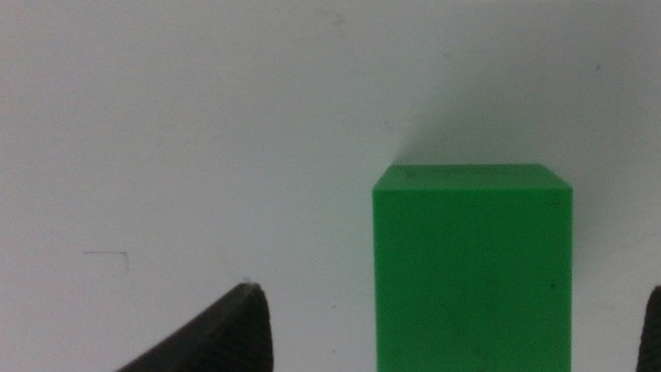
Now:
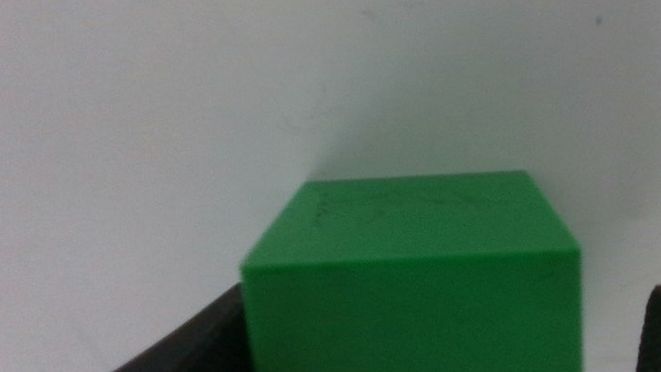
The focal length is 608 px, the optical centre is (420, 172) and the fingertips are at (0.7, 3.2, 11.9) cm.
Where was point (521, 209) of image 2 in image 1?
[537, 175]
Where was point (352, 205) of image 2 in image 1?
[429, 173]
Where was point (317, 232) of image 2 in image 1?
[411, 180]
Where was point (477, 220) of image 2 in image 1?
[511, 183]
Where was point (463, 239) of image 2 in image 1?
[505, 188]
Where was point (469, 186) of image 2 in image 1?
[504, 171]
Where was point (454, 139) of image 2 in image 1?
[495, 141]
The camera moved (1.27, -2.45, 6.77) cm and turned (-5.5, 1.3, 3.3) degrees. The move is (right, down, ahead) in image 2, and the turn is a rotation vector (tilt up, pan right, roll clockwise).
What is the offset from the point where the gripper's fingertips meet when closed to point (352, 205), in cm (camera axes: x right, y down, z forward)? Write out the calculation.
In image 1: (429, 173)
Lens distortion: small
Corrected for the turn = (429, 173) rotated by (5.5, -1.3, -3.3) degrees = (414, 114)
Shift in y = 114 - 205 = -91 px
Pixels from centre = 114 - 172 = -58 px
Depth = (focal length * move down - pixels from centre * move ahead) / shift = (608 * (-2.45) - (-58) * 6.77) / (-91) = (-1489.6 - (-392.66)) / (-91) = -1096.94 / (-91) = 12.1 cm
Right of the camera = (x - centre x) * depth / focal length = (352 - 420) * 12.1 / 608 = -1.4 cm
Down from the camera = (y - centre y) * depth / focal length = (205 - 172) * 12.1 / 608 = 0.7 cm
Offset = (right, down, depth) - fingertips = (-1.4, 0.7, 12.1) - (0.7, 3.2, 11.9) = (-2.1, -2.5, 0.2) cm
Is that point where the fingertips would close? no
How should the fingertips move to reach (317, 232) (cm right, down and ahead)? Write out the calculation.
In image 1: (411, 180)
Lens distortion: small
Corrected for the turn = (411, 180) rotated by (5.5, -1.3, -3.3) degrees = (396, 122)
Shift in y = 122 - 232 = -110 px
Pixels from centre = 122 - 172 = -50 px
Depth = (focal length * move down - pixels from centre * move ahead) / shift = (608 * (-2.45) - (-50) * 6.77) / (-110) = (-1489.6 - (-338.5)) / (-110) = -1151.1 / (-110) = 10.5 cm
Right of the camera = (x - centre x) * depth / focal length = (317 - 420) * 10.5 / 608 = -1.8 cm
Down from the camera = (y - centre y) * depth / focal length = (232 - 172) * 10.5 / 608 = 1.0 cm
Offset = (right, down, depth) - fingertips = (-1.8, 1.0, 10.5) - (0.7, 3.2, 11.9) = (-2.5, -2.2, -1.4) cm
Is that point where the fingertips would close? no
